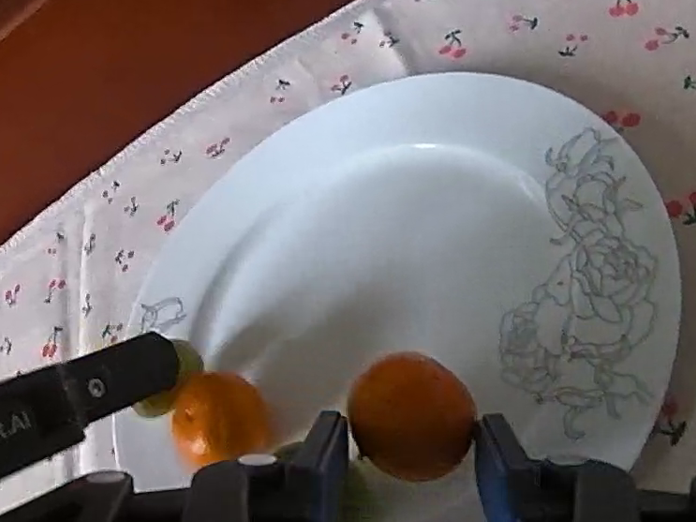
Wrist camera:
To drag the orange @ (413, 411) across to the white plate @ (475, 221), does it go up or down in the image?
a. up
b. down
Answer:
a.
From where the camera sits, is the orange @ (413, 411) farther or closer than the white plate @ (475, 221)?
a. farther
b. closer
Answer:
b.
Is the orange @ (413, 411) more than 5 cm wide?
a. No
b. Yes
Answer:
a.
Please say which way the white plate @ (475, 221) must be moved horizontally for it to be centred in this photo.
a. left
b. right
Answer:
a.
